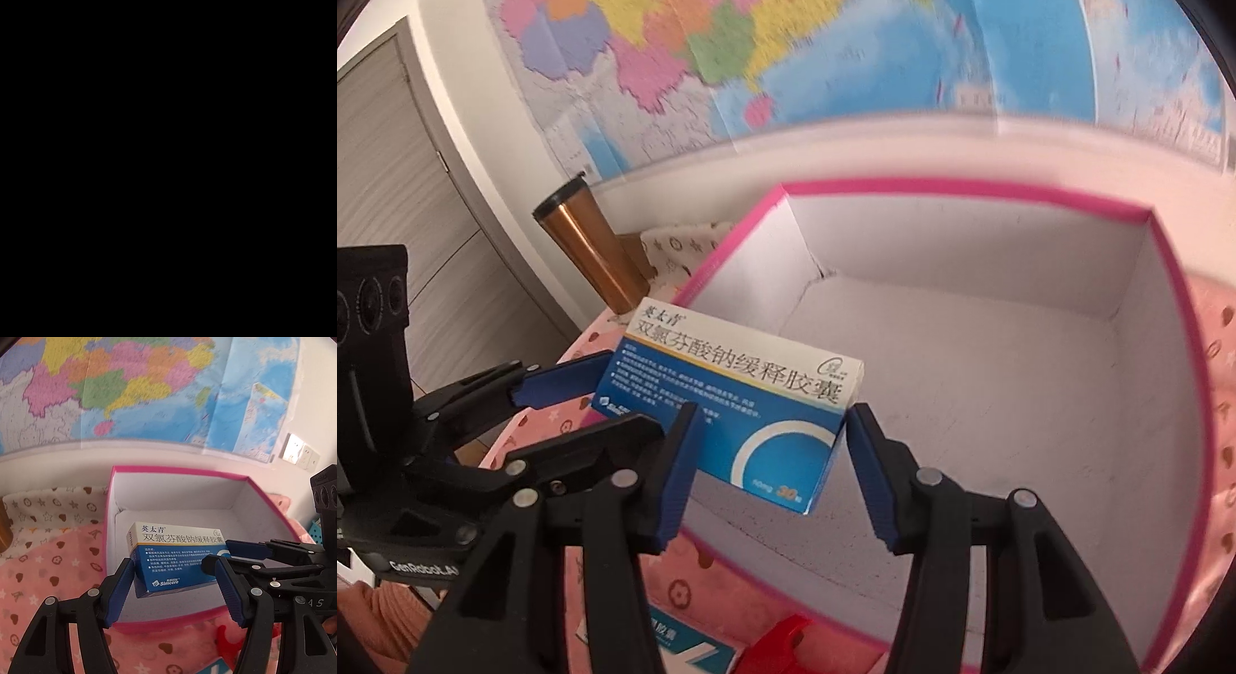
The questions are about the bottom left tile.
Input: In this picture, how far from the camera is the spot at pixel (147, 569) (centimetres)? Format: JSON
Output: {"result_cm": 10.7}
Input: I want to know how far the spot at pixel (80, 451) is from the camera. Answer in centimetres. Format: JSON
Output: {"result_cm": 26.1}
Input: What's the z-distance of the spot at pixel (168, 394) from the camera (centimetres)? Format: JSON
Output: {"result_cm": 23.5}
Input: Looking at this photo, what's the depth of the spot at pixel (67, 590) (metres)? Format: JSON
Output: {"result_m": 0.179}
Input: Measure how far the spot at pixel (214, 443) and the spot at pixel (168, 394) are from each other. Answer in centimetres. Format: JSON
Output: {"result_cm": 14.1}
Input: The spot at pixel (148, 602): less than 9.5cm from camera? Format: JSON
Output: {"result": false}
